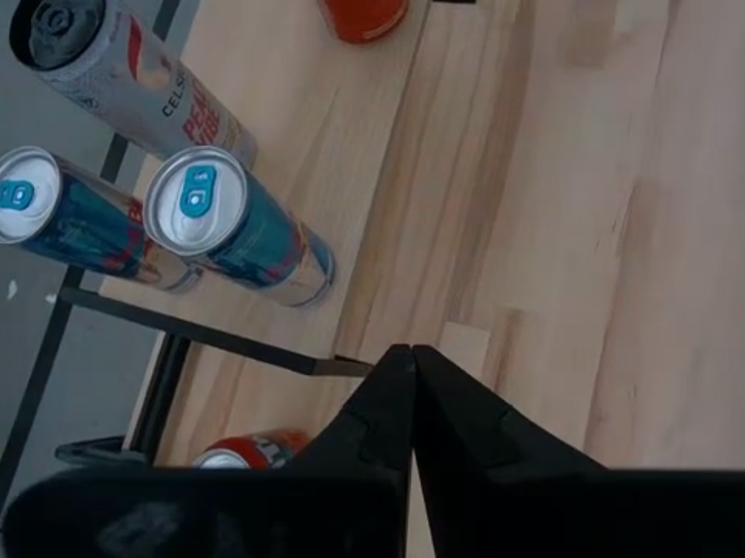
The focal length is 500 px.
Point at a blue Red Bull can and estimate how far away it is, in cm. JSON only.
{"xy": [219, 222], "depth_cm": 21.7}
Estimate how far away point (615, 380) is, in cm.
41.8
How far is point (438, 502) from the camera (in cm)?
8.0
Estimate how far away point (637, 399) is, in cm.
41.1
